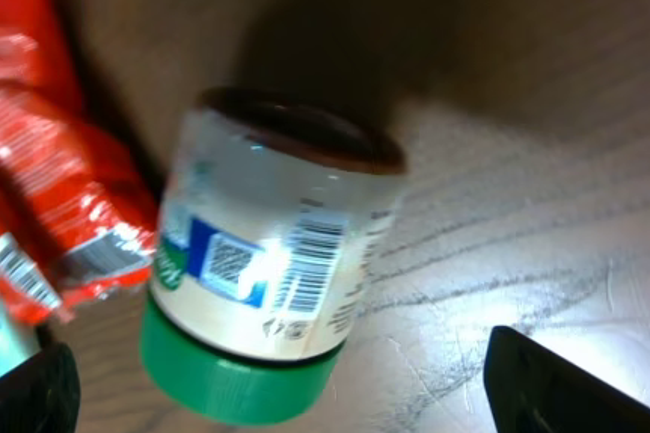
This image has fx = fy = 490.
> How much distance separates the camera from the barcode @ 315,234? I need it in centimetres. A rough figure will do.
I'd estimate 12 cm.
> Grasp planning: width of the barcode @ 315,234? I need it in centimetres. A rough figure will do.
I'd estimate 1 cm.
